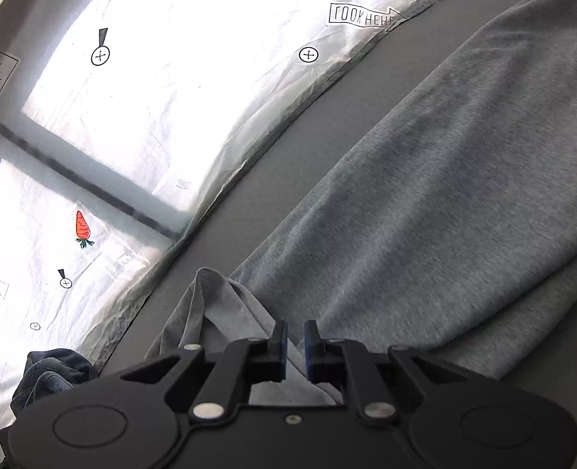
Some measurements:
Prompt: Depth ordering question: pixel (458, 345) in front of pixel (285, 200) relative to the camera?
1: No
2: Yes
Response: 2

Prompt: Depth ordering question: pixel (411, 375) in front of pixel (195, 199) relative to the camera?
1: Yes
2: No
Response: 1

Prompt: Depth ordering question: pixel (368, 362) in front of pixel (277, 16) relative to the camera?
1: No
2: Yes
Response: 2

